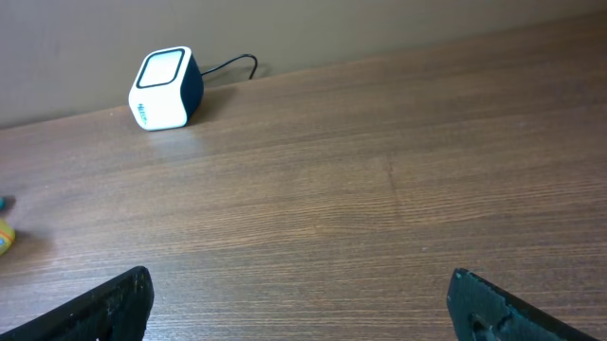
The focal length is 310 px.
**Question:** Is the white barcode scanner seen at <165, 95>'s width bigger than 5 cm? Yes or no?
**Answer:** yes

